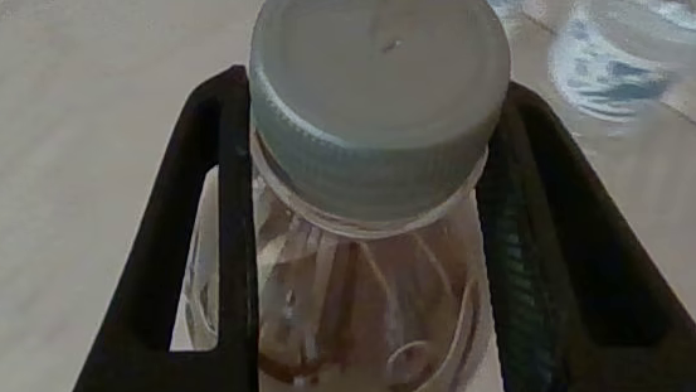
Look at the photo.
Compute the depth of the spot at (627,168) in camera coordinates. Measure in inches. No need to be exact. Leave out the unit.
18

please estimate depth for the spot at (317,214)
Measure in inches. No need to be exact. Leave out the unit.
4

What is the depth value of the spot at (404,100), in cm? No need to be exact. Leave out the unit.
11

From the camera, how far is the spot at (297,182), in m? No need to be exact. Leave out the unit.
0.10

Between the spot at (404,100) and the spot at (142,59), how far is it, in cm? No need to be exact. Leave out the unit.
37

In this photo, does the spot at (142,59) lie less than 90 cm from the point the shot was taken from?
yep

